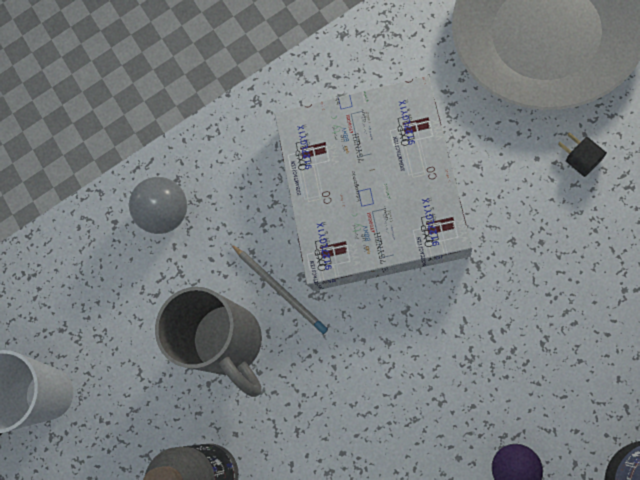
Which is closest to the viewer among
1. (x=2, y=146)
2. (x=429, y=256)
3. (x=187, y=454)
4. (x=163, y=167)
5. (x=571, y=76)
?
(x=187, y=454)

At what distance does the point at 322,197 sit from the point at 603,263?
0.872ft

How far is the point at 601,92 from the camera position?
0.70 metres

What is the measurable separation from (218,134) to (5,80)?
1.14 meters

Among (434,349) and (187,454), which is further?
(434,349)

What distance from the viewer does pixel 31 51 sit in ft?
5.62

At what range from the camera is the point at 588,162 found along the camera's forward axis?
0.69m

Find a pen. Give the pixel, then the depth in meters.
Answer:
[281,290], 0.720 meters

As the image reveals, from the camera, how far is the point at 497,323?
2.257ft

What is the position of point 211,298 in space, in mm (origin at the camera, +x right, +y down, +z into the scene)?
(-99, 53, 678)

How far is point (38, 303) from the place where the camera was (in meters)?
0.77

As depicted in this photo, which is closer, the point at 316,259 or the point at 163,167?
the point at 316,259

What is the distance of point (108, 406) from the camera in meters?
0.73

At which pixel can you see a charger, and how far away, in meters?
(584, 155), 0.687 meters

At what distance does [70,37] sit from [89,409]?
3.969 ft

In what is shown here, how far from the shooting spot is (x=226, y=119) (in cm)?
77.9

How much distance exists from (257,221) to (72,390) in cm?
24.7

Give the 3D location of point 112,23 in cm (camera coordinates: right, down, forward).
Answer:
(-47.2, -49.2, 169.6)

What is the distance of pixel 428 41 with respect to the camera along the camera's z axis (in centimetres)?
76.3
